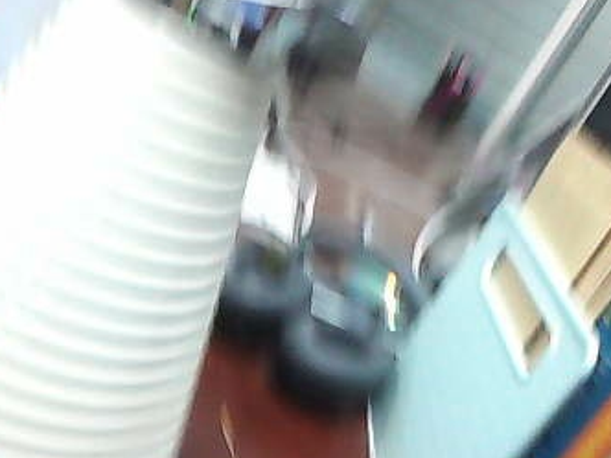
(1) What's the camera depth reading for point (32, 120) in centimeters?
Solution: roughly 29.9 cm
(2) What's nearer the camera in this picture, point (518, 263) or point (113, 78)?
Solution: point (113, 78)
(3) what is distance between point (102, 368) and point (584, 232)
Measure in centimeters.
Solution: roughly 26.4 cm
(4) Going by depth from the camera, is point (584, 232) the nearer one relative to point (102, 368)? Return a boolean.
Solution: false
